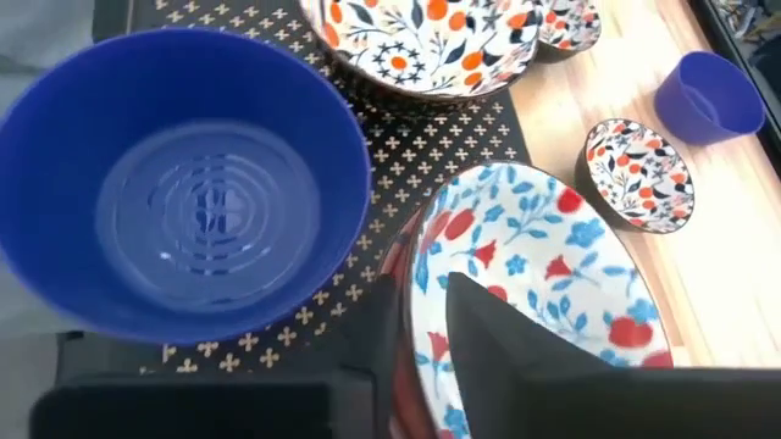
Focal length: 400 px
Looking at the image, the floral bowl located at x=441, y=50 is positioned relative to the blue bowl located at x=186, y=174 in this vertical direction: up.
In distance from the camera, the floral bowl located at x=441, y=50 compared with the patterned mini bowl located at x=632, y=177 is closer.
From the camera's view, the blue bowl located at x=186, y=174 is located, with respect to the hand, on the left.
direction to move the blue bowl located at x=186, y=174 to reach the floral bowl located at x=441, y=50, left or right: right
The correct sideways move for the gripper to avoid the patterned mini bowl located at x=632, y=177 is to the left.
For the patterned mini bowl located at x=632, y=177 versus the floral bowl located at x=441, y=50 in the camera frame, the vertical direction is down.
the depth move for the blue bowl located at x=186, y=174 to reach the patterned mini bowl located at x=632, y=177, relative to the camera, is farther
